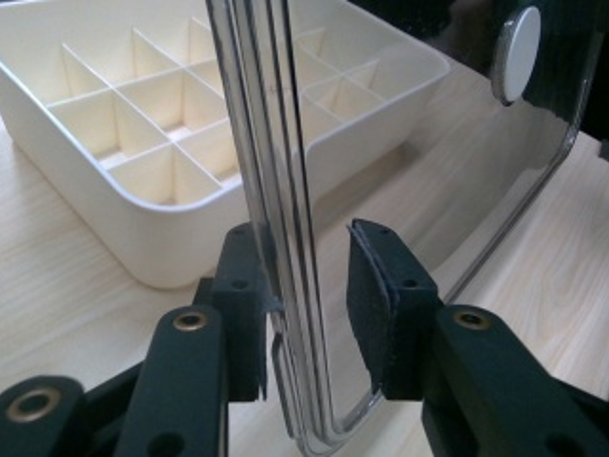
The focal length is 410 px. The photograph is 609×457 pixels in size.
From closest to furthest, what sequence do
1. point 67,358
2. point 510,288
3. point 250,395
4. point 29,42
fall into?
point 250,395 → point 67,358 → point 29,42 → point 510,288

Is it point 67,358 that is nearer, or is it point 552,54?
point 67,358

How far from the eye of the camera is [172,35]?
337mm

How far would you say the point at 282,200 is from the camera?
8.0cm

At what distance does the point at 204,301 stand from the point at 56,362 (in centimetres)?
15.4

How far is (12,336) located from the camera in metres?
0.190

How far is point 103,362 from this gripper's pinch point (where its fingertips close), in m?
0.141

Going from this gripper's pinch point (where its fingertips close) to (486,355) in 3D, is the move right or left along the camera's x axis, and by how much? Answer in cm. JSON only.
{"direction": "right", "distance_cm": 2.8}

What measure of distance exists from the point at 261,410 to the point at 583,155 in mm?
450

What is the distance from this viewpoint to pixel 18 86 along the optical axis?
19.8 cm

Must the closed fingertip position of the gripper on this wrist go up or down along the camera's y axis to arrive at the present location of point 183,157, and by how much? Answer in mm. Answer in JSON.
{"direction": "up", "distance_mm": 49}

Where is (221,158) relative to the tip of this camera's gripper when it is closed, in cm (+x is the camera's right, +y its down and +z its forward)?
(-5.7, -5.5, 16.7)

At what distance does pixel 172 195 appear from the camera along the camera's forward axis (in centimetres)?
25.9

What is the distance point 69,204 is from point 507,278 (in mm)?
305

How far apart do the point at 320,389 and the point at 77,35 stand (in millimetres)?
298

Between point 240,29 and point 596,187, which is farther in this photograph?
point 596,187

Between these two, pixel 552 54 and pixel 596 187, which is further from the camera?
pixel 596 187

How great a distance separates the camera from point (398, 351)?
0.258 ft

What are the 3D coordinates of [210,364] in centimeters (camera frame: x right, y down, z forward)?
(-1.4, 2.0, 6.0)

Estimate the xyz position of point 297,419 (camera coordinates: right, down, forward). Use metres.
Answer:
(-0.002, 0.047, 0.102)

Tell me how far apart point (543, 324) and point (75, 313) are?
295 millimetres

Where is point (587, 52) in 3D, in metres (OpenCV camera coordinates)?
(0.192, -0.121, 0.299)

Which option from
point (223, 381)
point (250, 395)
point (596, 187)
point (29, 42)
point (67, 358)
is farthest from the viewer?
point (596, 187)

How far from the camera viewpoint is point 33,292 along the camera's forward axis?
8.12 inches

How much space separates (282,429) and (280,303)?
0.466 feet

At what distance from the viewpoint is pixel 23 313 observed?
19.8 centimetres

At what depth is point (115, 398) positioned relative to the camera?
6.3cm
